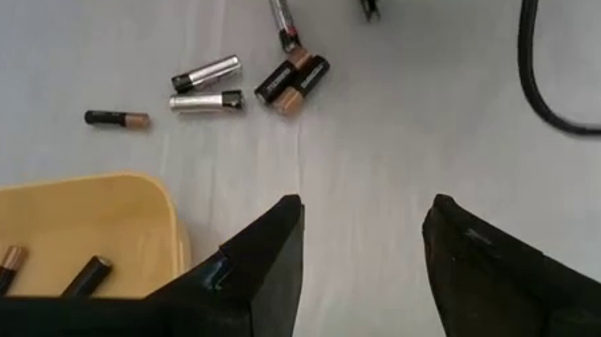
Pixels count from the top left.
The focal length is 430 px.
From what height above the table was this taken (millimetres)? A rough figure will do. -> 271mm.
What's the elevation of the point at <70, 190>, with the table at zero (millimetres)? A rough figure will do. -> 38mm.
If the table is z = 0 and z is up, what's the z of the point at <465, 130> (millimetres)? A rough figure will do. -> 0mm.
